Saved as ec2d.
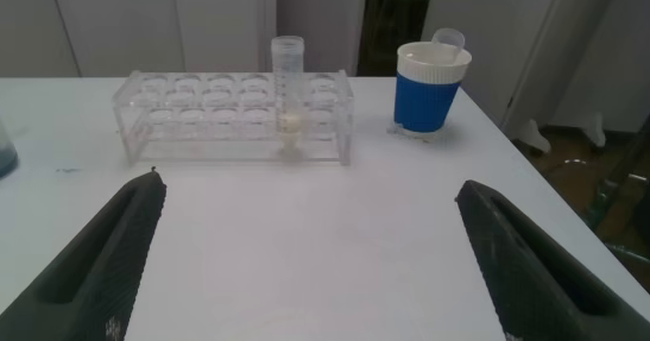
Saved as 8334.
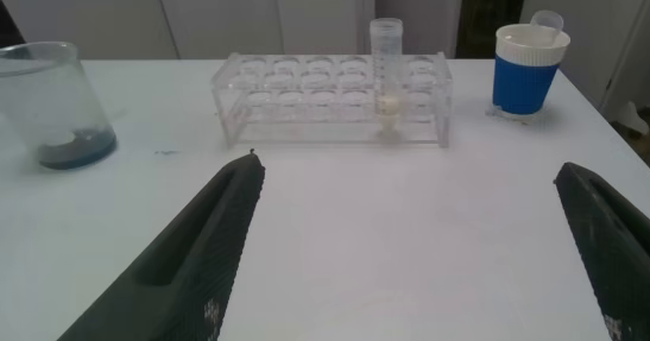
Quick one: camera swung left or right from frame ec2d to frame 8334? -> left
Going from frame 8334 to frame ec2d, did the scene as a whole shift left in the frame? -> yes
